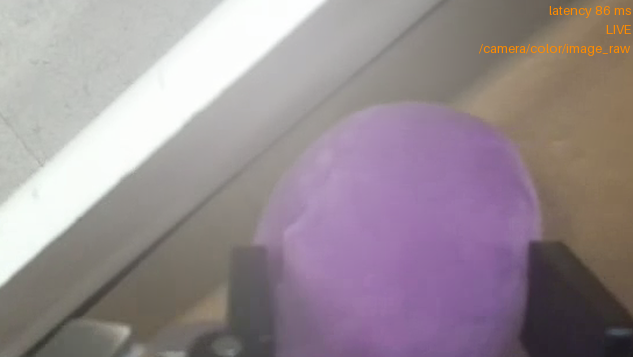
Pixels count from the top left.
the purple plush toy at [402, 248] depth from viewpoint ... 6.1 inches
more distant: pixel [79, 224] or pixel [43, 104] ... pixel [43, 104]
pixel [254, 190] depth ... 8.6 inches
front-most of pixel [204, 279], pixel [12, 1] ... pixel [204, 279]
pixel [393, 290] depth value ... 6.0 inches
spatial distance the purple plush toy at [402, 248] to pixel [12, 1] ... 26.8 inches
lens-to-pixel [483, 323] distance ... 6.1 inches
